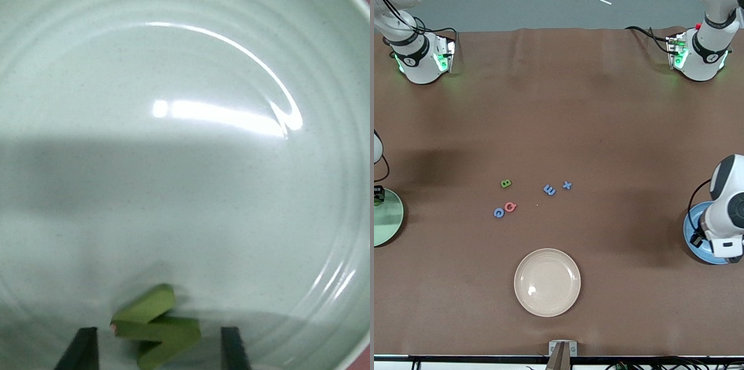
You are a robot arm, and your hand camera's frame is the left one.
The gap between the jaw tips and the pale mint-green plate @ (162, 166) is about 3.0 in.
